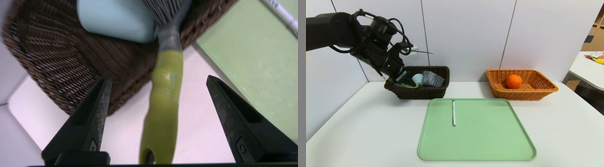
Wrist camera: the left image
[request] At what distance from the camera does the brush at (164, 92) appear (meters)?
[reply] About 0.116 meters
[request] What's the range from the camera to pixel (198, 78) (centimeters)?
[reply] About 26.2 centimeters
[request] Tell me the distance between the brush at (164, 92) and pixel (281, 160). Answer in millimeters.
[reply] About 74 millimeters
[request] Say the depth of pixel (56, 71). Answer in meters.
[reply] About 0.230 meters
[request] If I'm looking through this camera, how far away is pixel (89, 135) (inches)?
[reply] About 2.8 inches
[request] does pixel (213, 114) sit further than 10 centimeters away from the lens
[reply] Yes
